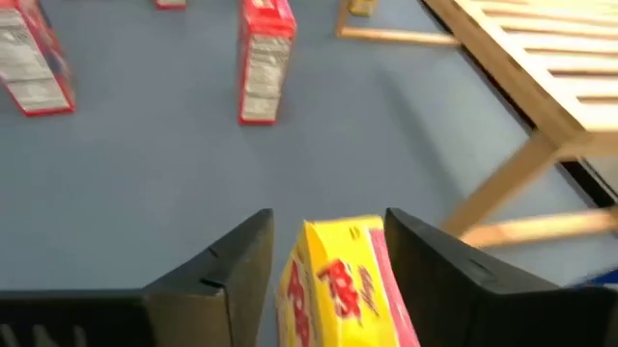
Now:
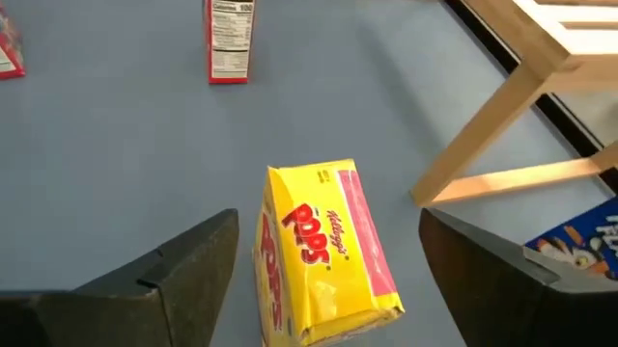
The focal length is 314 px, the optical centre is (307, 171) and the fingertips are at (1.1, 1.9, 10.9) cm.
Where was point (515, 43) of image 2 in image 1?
[531, 112]
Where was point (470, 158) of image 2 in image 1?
[490, 209]
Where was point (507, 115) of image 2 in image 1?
[524, 175]
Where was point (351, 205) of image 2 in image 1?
[380, 262]
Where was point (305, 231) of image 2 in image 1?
[339, 287]
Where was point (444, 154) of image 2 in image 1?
[465, 204]
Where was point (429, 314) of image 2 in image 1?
out of view
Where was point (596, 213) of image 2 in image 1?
[615, 272]
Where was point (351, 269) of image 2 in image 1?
[381, 327]
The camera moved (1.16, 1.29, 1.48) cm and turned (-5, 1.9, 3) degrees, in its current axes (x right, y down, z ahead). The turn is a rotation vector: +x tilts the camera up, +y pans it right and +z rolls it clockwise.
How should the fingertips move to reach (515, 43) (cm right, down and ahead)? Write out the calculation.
In image 1: (531, 112)
Lens distortion: small
Corrected for the turn = (531, 112) rotated by (5, -1.9, -3) degrees = (516, 73)
Disparity in y = 73 - 43 = 30 px
Pixels from centre = 73 - 171 = -98 px
Depth = (focal length * move down - pixels from centre * move ahead) / disparity = (314 * 1.29 - (-98) * 1.48) / 30 = (405.06 - (-145.04)) / 30 = 550.1 / 30 = 18.3 cm
Right of the camera ≈ 12.3 cm
Down from the camera ≈ -7.5 cm
Offset = (right, down, depth) - fingertips = (12.3, -7.5, 18.3) - (1.1, 1.9, 10.9) = (11.2, -9.4, 7.4) cm
Between the fingers? no
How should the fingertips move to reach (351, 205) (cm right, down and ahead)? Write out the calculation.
In image 1: (380, 262)
Lens distortion: small
Corrected for the turn = (380, 262) rotated by (5, -1.9, -3) degrees = (372, 229)
Disparity in y = 229 - 205 = 24 px
Pixels from centre = 229 - 171 = 58 px
Depth = (focal length * move down - pixels from centre * move ahead) / disparity = (314 * 1.29 - 58 * 1.48) / 24 = (405.06 - 85.84) / 24 = 319.22 / 24 = 13.3 cm
Right of the camera = (x - centre x) * depth / focal length = (351 - 307) * 13.3 / 314 = 1.9 cm
Down from the camera = (y - centre y) * depth / focal length = (205 - 171) * 13.3 / 314 = 1.4 cm
Offset = (right, down, depth) - fingertips = (1.9, 1.4, 13.3) - (1.1, 1.9, 10.9) = (0.8, -0.5, 2.4) cm
Between the fingers? no
